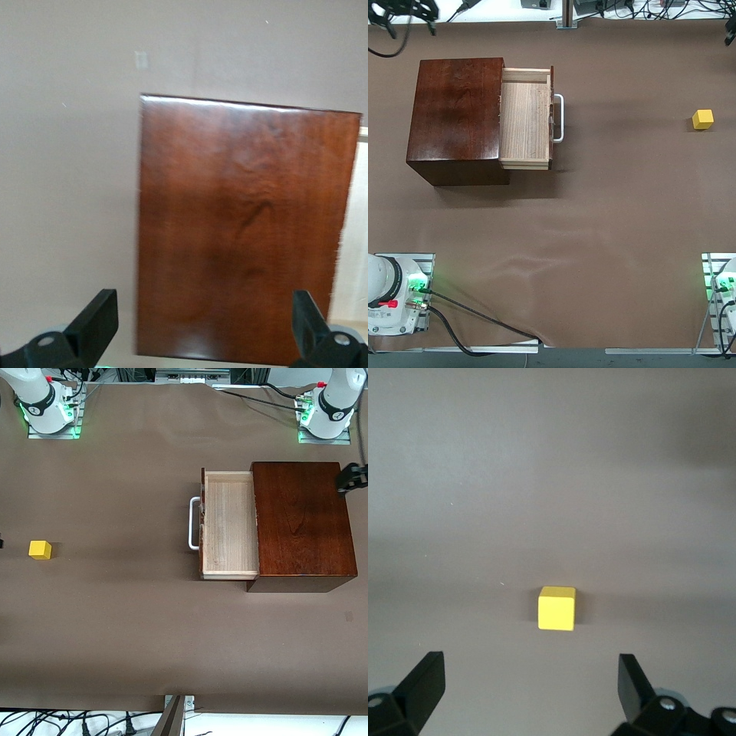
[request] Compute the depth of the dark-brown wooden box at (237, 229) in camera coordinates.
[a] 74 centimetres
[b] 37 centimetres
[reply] b
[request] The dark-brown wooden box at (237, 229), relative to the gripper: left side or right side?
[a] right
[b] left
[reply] a
